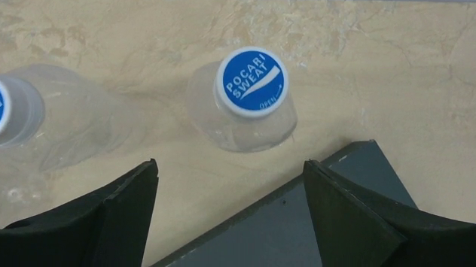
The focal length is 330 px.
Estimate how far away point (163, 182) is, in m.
0.32
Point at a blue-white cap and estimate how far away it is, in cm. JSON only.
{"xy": [252, 80], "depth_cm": 12.8}
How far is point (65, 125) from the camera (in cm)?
32.5
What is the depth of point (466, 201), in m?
0.33
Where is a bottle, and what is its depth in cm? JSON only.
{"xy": [33, 113], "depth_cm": 14.1}
